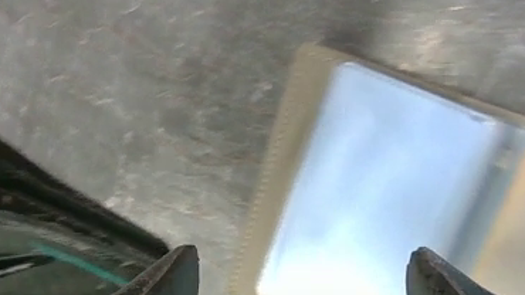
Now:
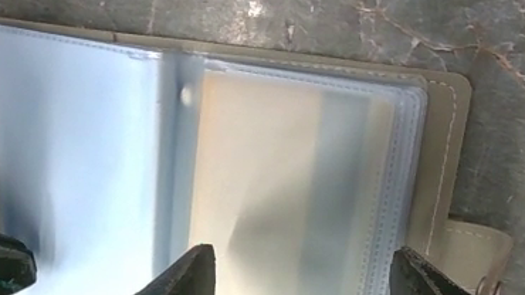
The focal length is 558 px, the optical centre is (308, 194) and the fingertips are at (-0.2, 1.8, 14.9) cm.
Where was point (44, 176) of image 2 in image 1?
[347, 195]
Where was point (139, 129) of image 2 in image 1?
[457, 178]
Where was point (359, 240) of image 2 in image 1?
out of view
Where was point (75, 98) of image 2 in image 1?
[409, 139]
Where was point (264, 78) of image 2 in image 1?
out of view
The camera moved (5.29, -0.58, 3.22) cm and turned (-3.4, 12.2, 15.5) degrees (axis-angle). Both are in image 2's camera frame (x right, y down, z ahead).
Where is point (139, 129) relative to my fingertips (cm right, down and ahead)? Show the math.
Match in image 1: (457, 178)
Lens distortion: small
Without the rotation = (457, 178) rotated by (3.4, -12.2, -15.5) degrees = (323, 124)
Disparity in x = 323 - 139 = 184 px
Pixels from centre = 323 - 308 = 15 px
Depth = (focal length × move right - pixels from centre × move ahead) / disparity = (558 × 5.29 - 15 × 3.22) / 184 = (2951.82 - 48.3) / 184 = 2903.52 / 184 = 15.8 cm
Right of the camera = (x - centre x) × depth / focal length = (139 - 308) × 15.8 / 558 = -4.8 cm
Down from the camera = (y - centre y) × depth / focal length = (129 - 194) × 15.8 / 558 = -1.8 cm
From the fingertips = (right, down, depth) - fingertips = (-4.8, -1.8, 15.8) - (-0.2, 1.8, 14.9) = (-4.6, -3.6, 0.9) cm
Would closing now pinch that exact spot? no
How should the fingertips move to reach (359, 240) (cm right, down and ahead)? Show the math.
Match in image 1: out of view, so can't triangulate
Estimated depth ≈ 15.8 cm
Right of the camera = (x - centre x) × depth / focal length = (359 - 308) × 15.8 / 558 = 1.4 cm
Down from the camera = (y - centre y) × depth / focal length = (240 - 194) × 15.8 / 558 = 1.3 cm
From the fingertips = (right, down, depth) - fingertips = (1.4, 1.3, 15.8) - (-0.2, 1.8, 14.9) = (1.6, -0.5, 0.9) cm
Would closing now pinch that exact spot? maybe
